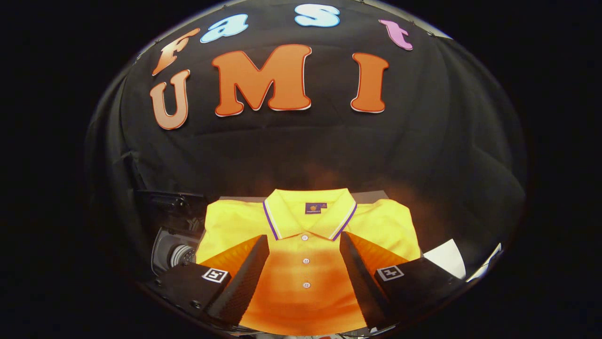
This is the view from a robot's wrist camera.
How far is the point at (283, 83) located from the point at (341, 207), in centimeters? approximately 51.8 cm
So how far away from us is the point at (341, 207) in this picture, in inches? approximately 10.4 in
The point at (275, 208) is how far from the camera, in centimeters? approximately 27.6 cm
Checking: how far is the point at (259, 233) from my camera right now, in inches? approximately 8.9 in
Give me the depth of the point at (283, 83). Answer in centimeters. approximately 46.8 cm
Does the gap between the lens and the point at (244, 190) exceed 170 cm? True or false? false
